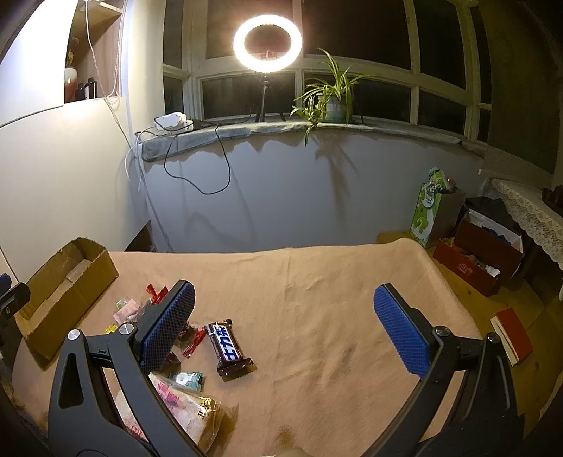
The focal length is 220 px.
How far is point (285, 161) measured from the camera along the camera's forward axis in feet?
2.344

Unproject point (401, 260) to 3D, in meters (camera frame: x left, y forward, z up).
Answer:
(-0.215, 0.347, -0.066)

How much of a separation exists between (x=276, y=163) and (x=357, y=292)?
1.752ft

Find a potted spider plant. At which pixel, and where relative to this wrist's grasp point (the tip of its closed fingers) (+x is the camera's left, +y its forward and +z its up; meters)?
(330, 98), offset (-0.158, 0.485, 0.448)

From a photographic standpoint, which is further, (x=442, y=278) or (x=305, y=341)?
(x=442, y=278)

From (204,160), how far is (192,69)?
3.112ft

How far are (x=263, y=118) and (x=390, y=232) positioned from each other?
71.1cm

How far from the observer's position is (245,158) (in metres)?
0.701

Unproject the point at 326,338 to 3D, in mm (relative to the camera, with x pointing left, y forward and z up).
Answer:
(-54, 239, -143)

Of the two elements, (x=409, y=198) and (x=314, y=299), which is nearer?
(x=314, y=299)

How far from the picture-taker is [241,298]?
0.304 m

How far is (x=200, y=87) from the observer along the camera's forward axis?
117.5 cm

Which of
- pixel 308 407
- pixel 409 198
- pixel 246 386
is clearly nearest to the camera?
pixel 308 407

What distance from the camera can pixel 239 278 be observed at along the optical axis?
33.8cm

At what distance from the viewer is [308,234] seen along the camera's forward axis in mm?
861

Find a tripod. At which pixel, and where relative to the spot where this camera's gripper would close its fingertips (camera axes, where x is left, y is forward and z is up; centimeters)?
[264, 94], offset (6.9, 59.9, 53.8)

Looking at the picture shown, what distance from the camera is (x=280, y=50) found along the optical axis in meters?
0.651

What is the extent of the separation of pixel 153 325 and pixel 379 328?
0.267 metres

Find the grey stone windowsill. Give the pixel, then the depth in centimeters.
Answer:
[352, 128], 66.2 centimeters

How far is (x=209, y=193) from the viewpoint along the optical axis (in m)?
0.758
